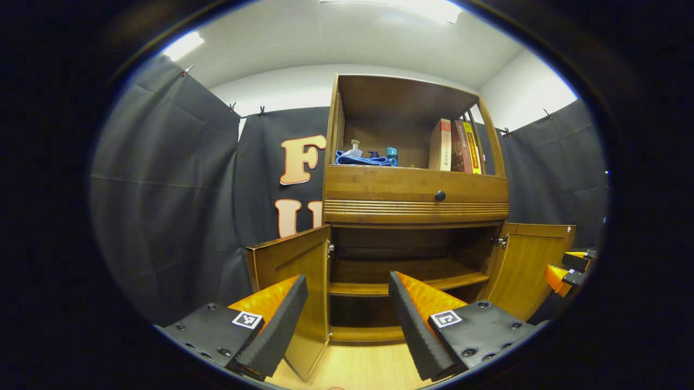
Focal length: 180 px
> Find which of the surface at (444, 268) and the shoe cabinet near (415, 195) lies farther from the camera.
In terms of distance to the camera, between the surface at (444, 268) and the shoe cabinet near (415, 195) the larger belongs to the surface at (444, 268).
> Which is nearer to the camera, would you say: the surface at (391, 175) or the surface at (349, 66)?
Comparing how far the surface at (391, 175) and the surface at (349, 66) are from the camera, the nearer is the surface at (391, 175).
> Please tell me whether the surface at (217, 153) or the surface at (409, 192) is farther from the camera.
Checking the surface at (217, 153) against the surface at (409, 192), the farther from the camera turns out to be the surface at (217, 153).
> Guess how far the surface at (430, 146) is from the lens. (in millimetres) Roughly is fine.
The surface at (430, 146) appears at a camera distance of 723 millimetres.
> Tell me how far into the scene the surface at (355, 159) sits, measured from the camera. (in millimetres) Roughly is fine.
The surface at (355, 159) appears at a camera distance of 491 millimetres.
